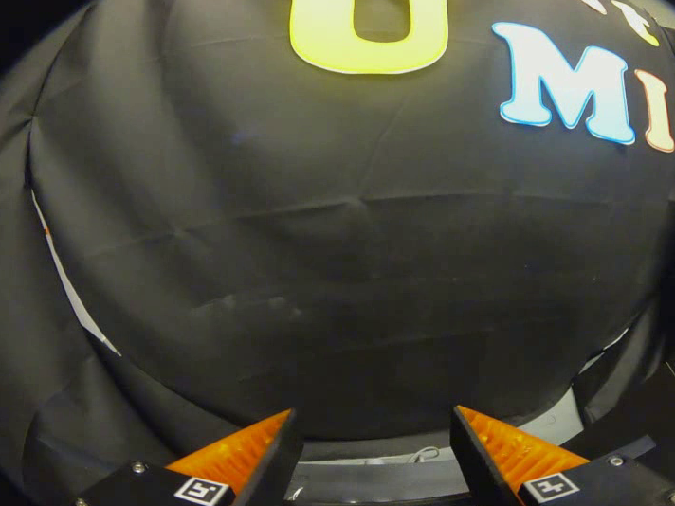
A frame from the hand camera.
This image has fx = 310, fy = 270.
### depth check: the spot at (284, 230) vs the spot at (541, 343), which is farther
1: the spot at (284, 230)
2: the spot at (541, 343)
2: the spot at (541, 343)

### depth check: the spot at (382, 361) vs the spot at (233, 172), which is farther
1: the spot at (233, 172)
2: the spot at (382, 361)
2: the spot at (382, 361)

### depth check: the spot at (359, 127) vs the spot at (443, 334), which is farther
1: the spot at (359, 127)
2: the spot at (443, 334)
2: the spot at (443, 334)

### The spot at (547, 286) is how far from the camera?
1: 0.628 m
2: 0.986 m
1: 0.628 m

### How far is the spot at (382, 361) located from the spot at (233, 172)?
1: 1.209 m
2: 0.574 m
2: 0.574 m

